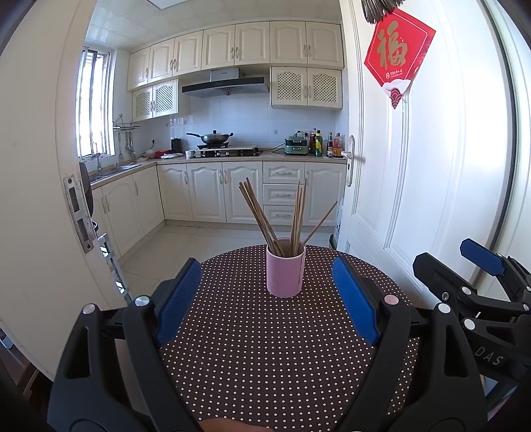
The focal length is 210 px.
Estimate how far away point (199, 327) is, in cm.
31.7
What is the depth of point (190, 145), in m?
2.361
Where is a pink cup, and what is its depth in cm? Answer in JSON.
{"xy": [284, 273], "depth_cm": 37.8}
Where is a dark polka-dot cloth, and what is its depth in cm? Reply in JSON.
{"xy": [251, 356], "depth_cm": 26.6}
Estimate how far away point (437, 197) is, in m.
0.377
